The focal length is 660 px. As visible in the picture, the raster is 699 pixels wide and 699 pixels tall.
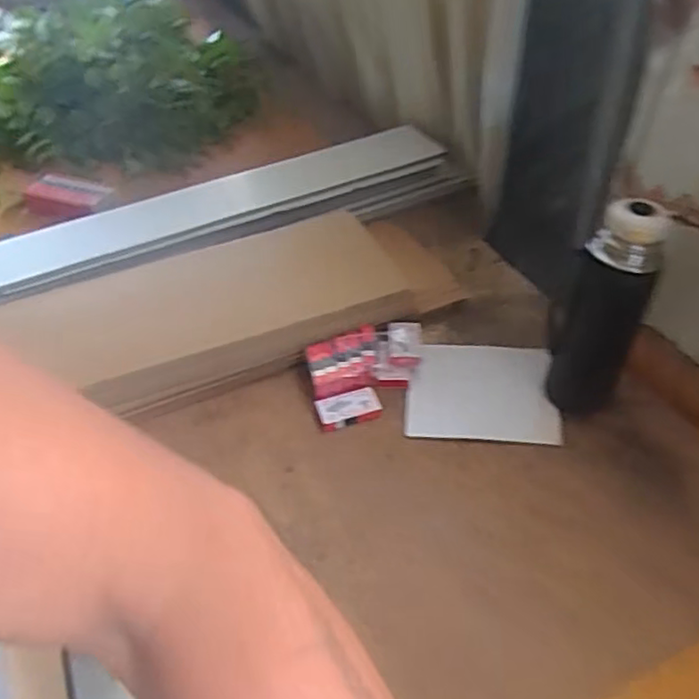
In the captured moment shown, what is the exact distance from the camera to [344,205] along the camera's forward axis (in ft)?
3.366

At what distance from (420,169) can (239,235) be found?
0.311m

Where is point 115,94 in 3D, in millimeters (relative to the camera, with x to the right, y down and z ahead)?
(-415, -453, 1172)

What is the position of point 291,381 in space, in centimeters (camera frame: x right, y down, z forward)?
(-7.1, 3.9, 81.3)

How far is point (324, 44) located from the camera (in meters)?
1.507

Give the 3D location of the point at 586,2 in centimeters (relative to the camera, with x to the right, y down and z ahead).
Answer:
(26.8, -39.3, 74.9)

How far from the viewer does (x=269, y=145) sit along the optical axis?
4.136 ft

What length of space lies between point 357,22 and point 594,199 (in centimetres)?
77.6

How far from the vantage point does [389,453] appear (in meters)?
0.734

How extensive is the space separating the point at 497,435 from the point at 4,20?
1.729 metres

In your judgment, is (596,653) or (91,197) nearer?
(596,653)

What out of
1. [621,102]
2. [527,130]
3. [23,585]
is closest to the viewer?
[23,585]

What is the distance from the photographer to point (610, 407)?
75.7cm

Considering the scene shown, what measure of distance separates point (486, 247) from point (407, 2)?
1.880 ft

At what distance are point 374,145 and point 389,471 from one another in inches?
22.68

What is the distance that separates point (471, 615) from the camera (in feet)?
1.945

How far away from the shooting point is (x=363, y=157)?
1.041m

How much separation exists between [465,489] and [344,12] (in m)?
1.112

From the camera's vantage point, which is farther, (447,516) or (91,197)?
(91,197)

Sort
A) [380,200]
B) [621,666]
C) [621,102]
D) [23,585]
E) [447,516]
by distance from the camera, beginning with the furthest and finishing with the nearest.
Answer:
[380,200], [621,102], [447,516], [621,666], [23,585]

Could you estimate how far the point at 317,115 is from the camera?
1.365m

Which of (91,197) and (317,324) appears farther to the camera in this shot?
(91,197)

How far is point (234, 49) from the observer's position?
1.409 meters
